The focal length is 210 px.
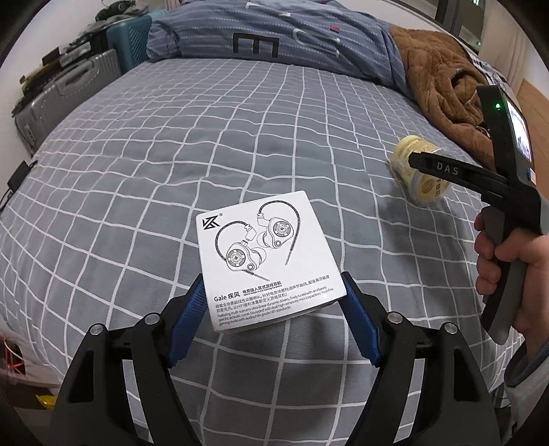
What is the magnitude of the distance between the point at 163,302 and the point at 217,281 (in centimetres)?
7.7

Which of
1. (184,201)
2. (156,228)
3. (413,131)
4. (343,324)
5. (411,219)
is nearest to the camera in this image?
(343,324)

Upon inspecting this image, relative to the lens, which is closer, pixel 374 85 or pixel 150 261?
pixel 150 261

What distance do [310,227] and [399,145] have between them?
21.7 cm

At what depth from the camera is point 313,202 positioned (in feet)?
0.68

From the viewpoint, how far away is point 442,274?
180 millimetres

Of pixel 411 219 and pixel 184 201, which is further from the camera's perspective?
pixel 411 219

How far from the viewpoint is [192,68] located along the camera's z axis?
0.48 m

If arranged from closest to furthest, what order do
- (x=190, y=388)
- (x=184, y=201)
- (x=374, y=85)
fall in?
(x=190, y=388), (x=184, y=201), (x=374, y=85)

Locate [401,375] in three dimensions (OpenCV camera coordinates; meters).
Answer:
(0.038, 0.045, 0.042)

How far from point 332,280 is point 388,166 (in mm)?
244

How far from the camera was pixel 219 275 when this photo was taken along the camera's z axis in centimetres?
10.3

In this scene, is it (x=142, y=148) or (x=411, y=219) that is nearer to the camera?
(x=411, y=219)

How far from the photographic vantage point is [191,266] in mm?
160

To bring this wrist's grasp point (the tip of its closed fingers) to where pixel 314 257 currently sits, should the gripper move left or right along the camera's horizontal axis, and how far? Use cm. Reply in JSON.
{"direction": "right", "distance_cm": 2.2}

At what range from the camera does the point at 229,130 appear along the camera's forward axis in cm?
26.6

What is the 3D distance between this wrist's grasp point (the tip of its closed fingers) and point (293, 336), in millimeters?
47

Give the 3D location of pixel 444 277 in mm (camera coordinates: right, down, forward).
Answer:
(197, 60, 178)

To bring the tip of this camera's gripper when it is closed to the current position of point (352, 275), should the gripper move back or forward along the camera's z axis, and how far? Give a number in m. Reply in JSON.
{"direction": "forward", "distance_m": 0.043}

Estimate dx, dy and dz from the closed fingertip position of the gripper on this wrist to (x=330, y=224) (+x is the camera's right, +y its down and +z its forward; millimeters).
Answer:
(55, -35, 65)

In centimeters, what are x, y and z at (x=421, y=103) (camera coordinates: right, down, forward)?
(48.0, -39.3, 47.1)

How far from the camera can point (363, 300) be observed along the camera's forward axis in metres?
0.09

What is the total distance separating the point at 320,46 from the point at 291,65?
120 mm

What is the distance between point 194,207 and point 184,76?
482 mm

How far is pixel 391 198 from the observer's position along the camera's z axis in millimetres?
230

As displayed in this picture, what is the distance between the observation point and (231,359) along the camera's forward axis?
0.12 meters

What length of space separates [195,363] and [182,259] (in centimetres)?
8.4
